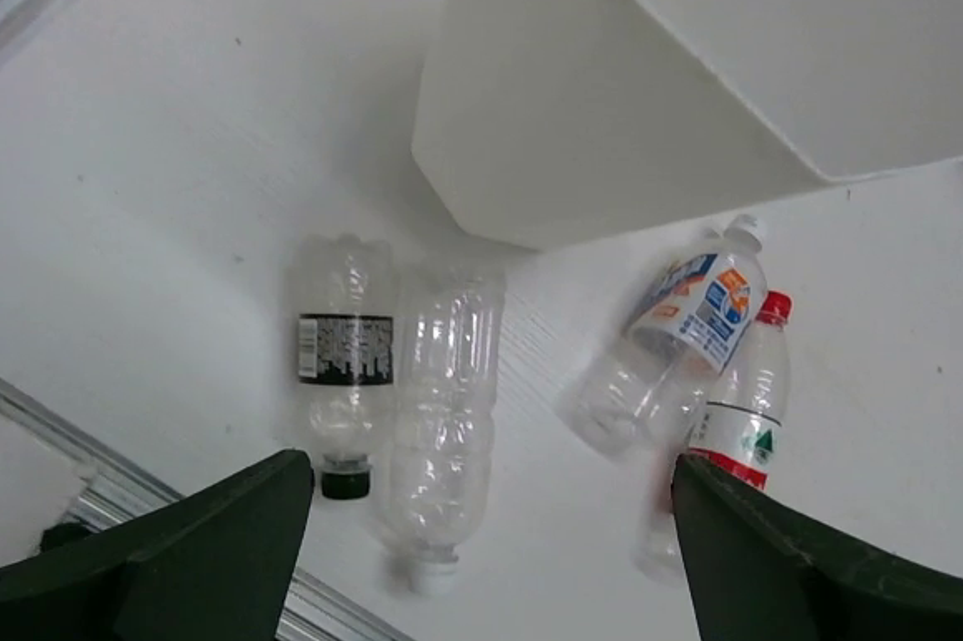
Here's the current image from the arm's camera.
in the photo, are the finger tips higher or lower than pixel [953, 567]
higher
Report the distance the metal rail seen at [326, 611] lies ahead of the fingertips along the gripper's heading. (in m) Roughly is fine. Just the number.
0.08
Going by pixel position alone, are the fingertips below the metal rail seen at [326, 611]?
no
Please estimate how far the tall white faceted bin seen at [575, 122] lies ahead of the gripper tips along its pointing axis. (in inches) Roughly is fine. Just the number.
6
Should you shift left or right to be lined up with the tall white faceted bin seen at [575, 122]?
right
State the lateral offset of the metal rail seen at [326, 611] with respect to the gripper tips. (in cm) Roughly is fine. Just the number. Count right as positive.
-12
